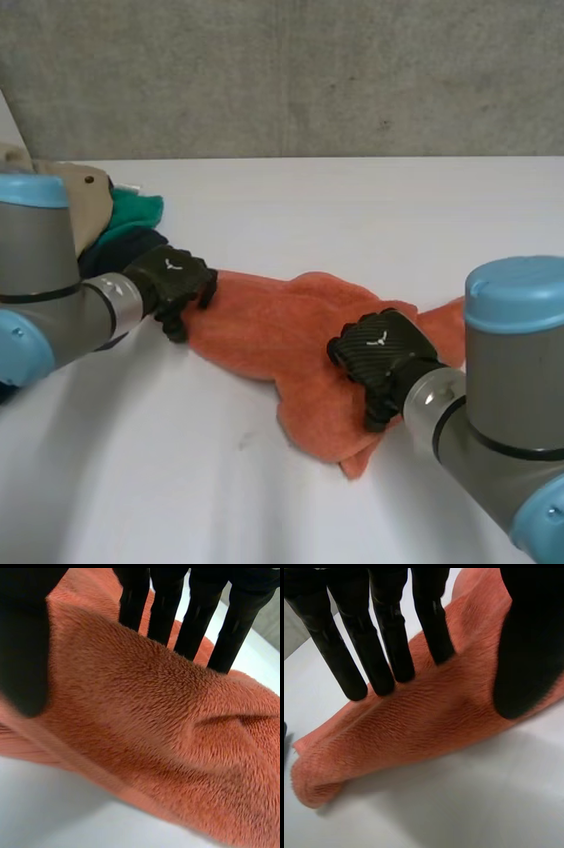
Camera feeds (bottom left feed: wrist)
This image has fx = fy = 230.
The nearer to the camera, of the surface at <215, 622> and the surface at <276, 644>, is the surface at <215, 622>.
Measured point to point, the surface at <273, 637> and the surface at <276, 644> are 0.020 m apart.
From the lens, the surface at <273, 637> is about 0.629 m away.
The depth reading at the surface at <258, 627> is 0.649 m.
